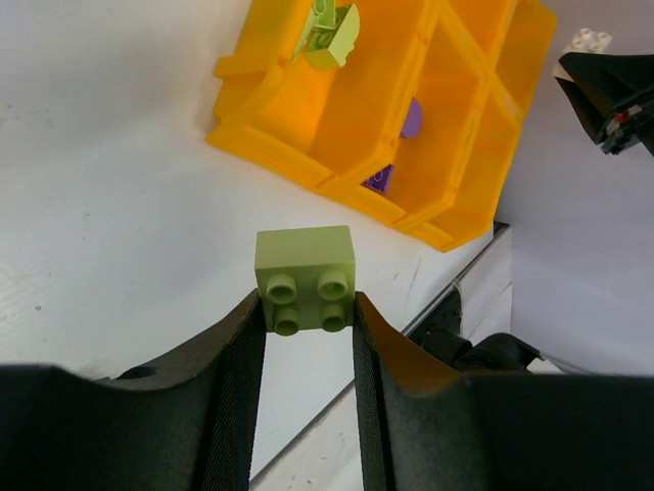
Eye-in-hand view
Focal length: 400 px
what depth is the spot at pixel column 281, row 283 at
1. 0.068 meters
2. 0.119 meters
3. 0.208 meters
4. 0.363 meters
2

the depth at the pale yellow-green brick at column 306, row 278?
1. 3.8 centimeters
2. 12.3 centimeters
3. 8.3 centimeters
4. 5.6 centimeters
2

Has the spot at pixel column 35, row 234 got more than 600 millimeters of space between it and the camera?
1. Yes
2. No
2

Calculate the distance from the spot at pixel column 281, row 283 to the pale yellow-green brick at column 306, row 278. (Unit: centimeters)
0.8 centimeters.

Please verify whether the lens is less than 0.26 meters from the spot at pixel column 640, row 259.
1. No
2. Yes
1

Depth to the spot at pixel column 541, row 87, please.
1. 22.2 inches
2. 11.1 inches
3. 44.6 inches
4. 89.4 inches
1

